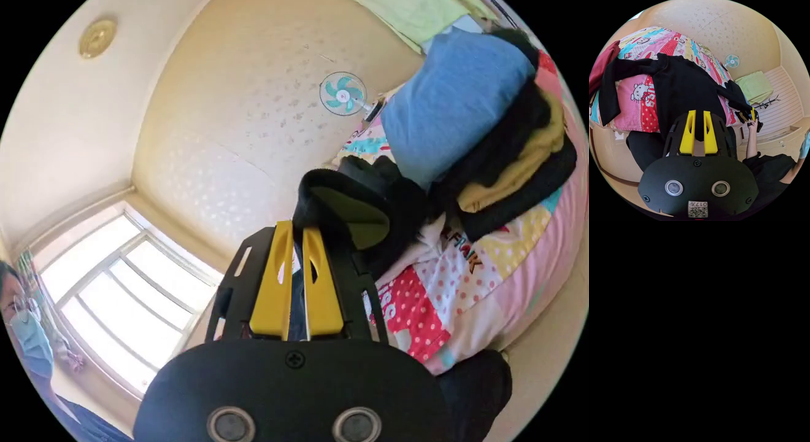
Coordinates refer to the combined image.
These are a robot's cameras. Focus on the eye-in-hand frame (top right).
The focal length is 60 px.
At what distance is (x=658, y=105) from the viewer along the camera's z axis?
20.7 centimetres

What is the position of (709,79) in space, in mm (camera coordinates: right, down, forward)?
(73, -277, 498)

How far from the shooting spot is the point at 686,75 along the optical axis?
13.78 inches

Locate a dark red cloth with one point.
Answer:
(603, 64)

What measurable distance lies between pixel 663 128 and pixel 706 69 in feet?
2.407

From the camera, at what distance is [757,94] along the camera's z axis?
1.523 metres

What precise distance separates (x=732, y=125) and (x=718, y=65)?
1181mm

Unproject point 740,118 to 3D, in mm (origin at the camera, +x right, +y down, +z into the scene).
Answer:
(538, 82, 775)

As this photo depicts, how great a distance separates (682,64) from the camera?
36.3cm

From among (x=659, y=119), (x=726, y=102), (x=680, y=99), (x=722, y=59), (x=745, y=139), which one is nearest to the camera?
(x=659, y=119)

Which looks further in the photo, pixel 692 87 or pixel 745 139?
pixel 745 139

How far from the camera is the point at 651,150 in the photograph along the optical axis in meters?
0.171

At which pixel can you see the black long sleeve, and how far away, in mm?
(685,87), 313 mm

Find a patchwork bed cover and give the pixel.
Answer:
(639, 91)

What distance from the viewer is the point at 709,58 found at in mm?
941

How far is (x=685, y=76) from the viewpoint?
340mm

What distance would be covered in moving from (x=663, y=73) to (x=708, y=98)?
29.8cm

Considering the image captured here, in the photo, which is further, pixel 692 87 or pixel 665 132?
pixel 692 87

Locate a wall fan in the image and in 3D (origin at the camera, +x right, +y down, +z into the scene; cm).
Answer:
(732,61), at (74.7, -123.7, 114.4)

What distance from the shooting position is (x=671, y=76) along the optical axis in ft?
0.877

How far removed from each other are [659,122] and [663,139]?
0.289 feet
